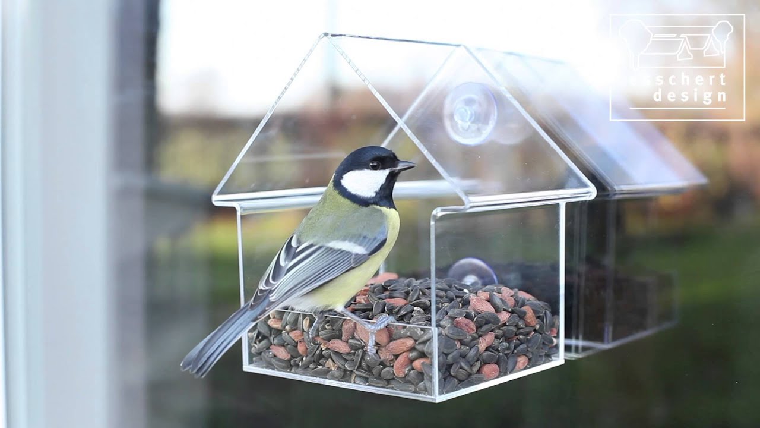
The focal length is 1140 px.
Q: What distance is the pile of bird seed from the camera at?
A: About 48.0 cm
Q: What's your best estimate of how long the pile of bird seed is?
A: About 13.3 cm
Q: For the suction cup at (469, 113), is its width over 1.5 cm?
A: Yes
